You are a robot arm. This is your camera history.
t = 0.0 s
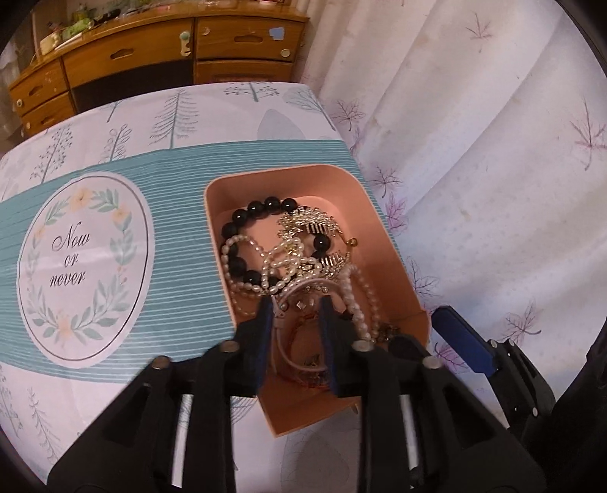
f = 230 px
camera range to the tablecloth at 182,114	25 centimeters
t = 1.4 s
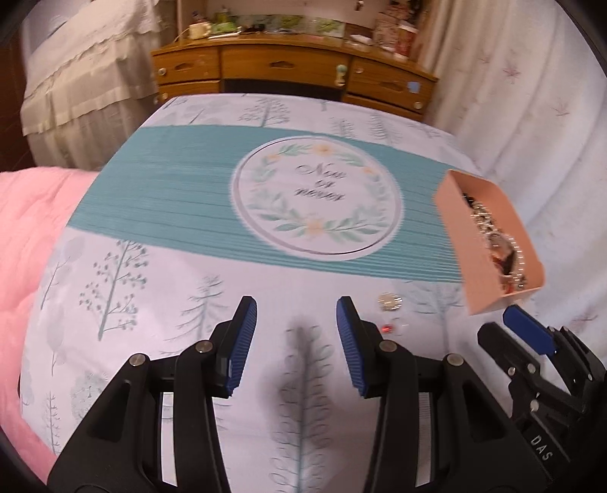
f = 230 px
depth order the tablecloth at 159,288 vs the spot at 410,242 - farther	The spot at 410,242
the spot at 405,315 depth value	18 centimeters
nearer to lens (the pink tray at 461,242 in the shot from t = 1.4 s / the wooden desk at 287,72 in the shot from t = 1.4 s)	The pink tray
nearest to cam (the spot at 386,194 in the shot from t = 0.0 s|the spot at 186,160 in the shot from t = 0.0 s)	The spot at 186,160 in the shot from t = 0.0 s
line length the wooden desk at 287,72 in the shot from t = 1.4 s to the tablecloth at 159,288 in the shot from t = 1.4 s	87 centimeters
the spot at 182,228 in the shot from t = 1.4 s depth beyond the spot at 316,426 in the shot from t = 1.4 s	9 centimeters
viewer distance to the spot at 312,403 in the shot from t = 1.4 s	14 centimeters
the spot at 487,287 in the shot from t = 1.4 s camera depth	17 centimeters
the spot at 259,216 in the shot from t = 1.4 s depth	23 centimeters
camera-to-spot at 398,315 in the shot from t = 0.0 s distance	17 centimeters
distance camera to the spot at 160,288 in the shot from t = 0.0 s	16 centimeters
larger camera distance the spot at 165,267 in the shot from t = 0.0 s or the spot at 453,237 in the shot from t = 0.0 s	The spot at 453,237 in the shot from t = 0.0 s
